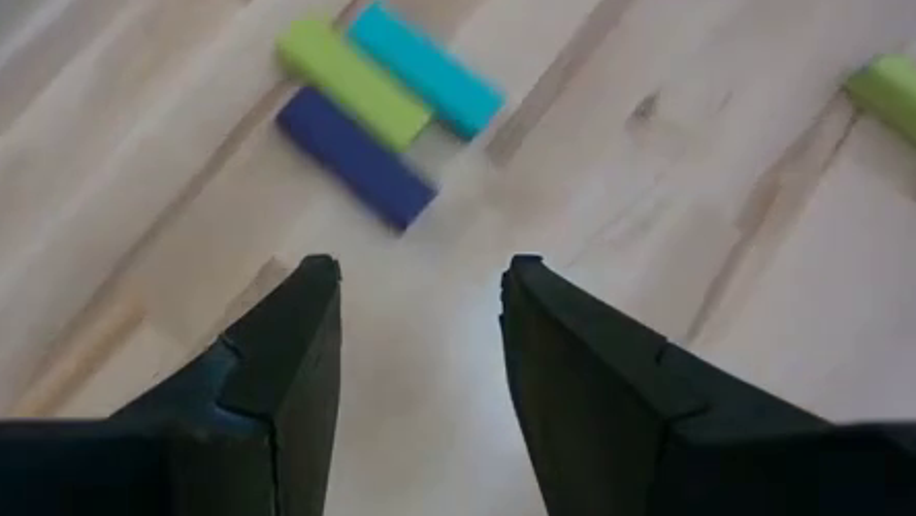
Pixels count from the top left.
The approach-axis offset between the TCP and the yellow-green block seen at x=318, y=54 is 20.5 cm.
Compared with the jaws, the yellow-green block seen at x=318, y=54 is off to the left.
